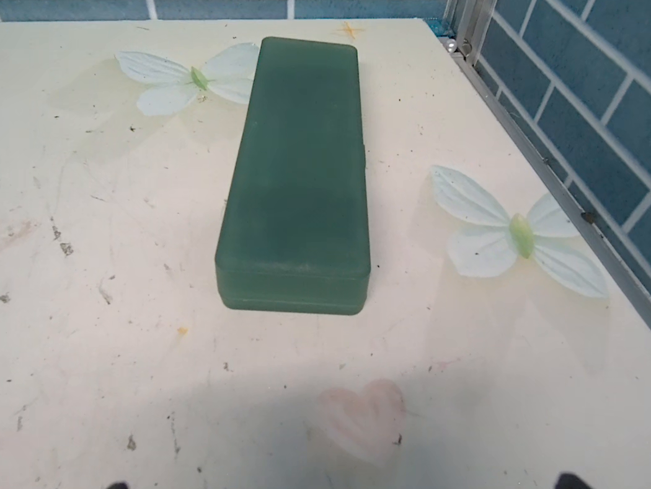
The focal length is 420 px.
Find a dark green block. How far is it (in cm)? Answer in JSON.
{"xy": [291, 254], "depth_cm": 18.1}
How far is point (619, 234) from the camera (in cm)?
30.0
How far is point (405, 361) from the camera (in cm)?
18.5
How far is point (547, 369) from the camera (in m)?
0.191
